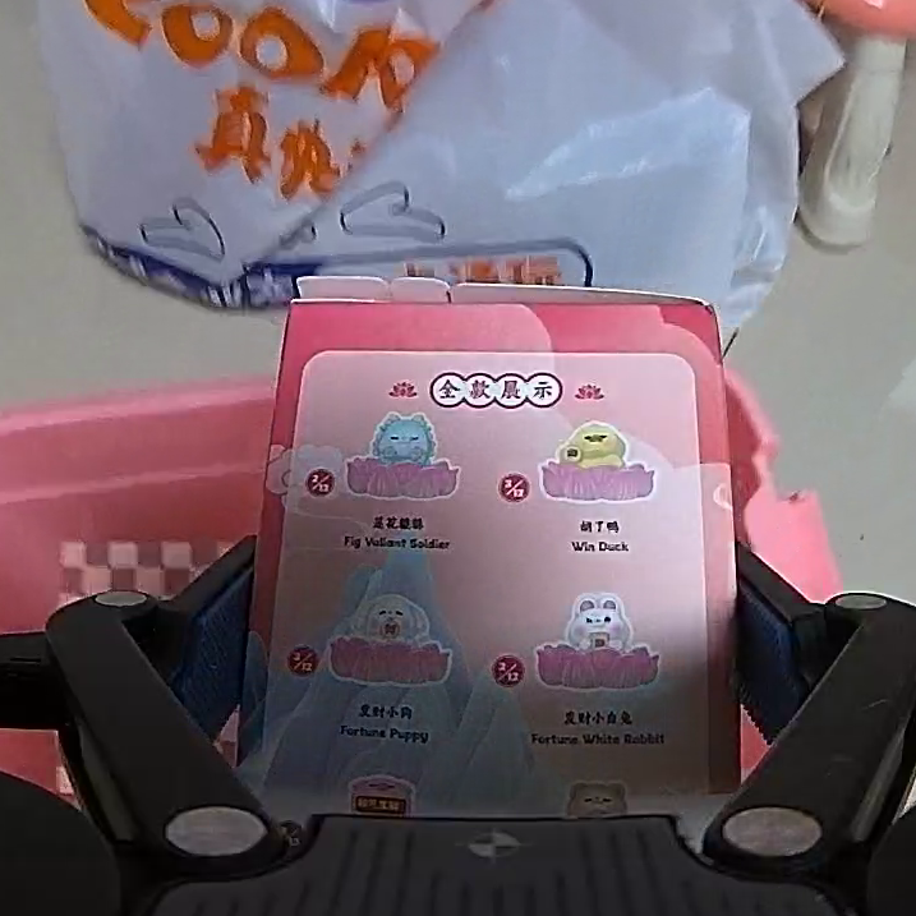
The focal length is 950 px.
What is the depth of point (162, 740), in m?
0.070
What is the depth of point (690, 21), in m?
0.369
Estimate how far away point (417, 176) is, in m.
0.398
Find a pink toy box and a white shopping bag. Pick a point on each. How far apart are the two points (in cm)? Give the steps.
Pink toy box: pixel (498, 561), depth ≈ 11.3 cm
White shopping bag: pixel (313, 10), depth ≈ 33.5 cm
Offset across the image ≈ 16.1 cm
Depth offset = 33.5 - 11.3 = 22.2 cm
Total distance = √(offset across the image² + depth offset²) = √(16.1² + 22.2²) = 27.4 cm
